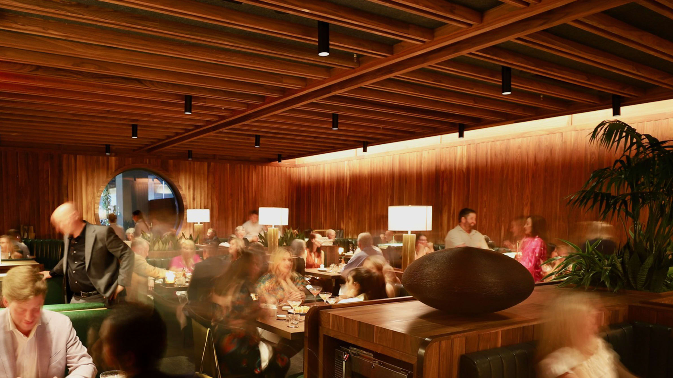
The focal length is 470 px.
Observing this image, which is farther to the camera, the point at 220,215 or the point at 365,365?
the point at 220,215

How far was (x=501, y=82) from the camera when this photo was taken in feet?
18.1

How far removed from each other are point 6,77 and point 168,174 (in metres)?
7.50

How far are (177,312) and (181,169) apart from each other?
26.6 ft

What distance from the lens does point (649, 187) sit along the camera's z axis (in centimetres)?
386

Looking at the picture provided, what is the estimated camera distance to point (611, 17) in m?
4.06

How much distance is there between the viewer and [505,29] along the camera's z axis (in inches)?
155

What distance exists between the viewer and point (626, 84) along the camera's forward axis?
242 inches

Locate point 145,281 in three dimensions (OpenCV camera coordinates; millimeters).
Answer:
(-2266, 1090, 5250)

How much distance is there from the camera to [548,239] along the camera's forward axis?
8562 mm

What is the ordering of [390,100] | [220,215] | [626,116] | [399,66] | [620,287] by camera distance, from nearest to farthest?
[620,287]
[399,66]
[390,100]
[626,116]
[220,215]

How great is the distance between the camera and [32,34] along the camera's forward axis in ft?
12.3

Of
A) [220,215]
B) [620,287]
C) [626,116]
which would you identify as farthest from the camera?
[220,215]

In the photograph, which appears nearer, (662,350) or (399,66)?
(662,350)

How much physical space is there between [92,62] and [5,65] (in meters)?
0.83

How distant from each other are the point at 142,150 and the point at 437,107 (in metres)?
7.16

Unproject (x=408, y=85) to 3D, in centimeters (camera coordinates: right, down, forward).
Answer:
(80, -119, 579)

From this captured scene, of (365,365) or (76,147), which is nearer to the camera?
(365,365)

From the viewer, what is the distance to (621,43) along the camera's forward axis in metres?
4.48

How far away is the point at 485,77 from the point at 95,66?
13.1 ft

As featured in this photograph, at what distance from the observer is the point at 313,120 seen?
7.66m

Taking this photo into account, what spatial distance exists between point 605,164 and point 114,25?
7416mm

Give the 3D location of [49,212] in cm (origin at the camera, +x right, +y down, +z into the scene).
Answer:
(-682, 55, 1033)
